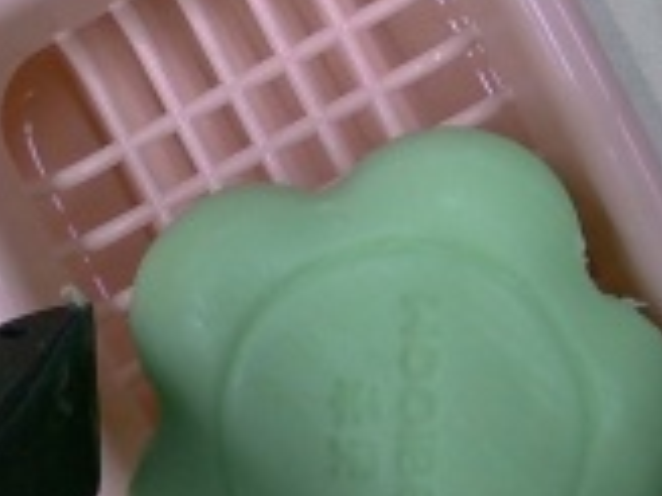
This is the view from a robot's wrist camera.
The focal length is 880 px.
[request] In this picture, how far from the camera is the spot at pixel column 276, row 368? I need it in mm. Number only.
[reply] 76
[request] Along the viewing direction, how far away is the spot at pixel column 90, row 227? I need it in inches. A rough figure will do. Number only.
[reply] 5
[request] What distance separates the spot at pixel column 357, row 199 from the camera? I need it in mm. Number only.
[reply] 80
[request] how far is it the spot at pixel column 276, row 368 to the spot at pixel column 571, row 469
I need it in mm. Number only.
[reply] 36
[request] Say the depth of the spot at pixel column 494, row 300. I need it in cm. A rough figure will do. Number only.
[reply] 8
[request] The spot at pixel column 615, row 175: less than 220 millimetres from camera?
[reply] Yes.
